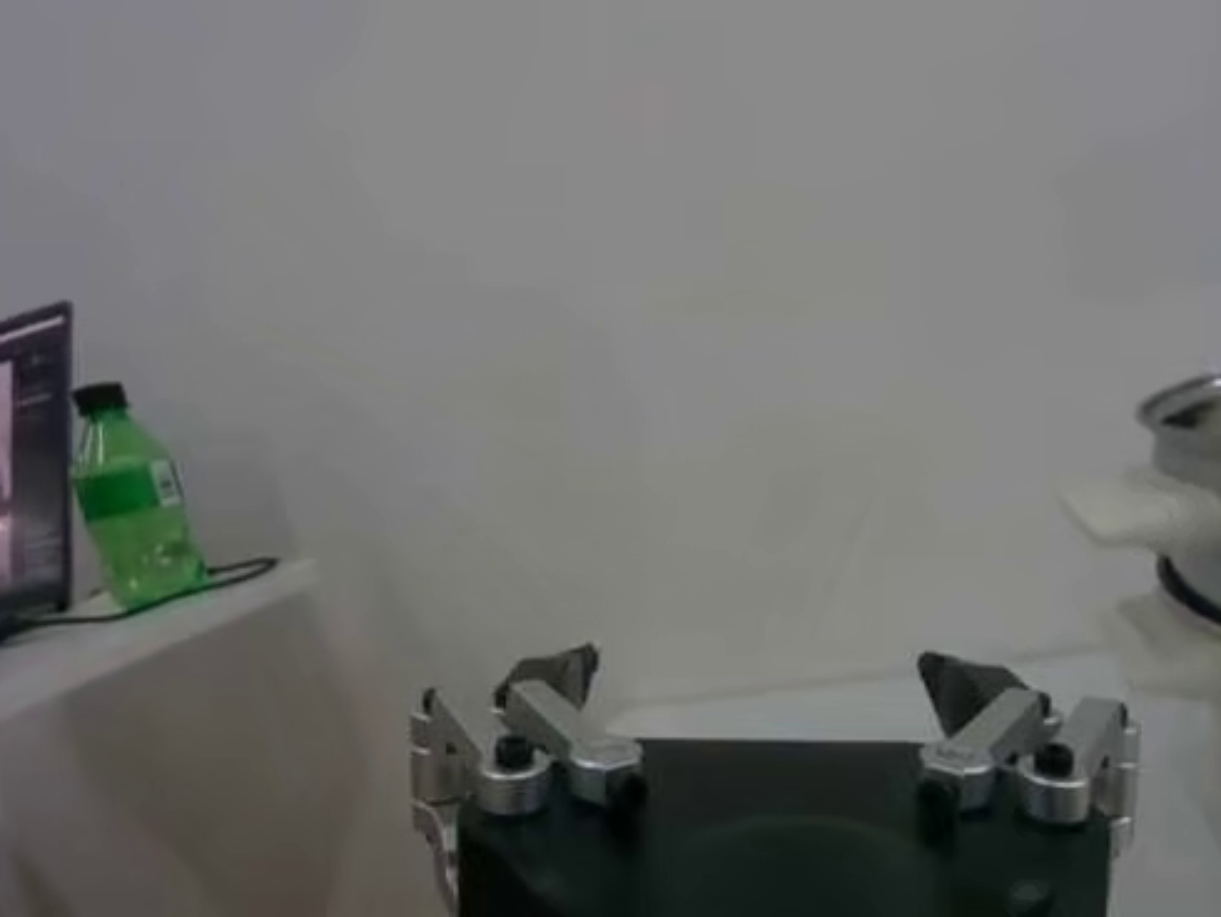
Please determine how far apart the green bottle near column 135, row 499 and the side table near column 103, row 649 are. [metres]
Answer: about 0.135 metres
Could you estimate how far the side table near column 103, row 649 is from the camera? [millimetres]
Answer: about 499 millimetres
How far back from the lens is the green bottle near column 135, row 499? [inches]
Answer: about 23.2 inches
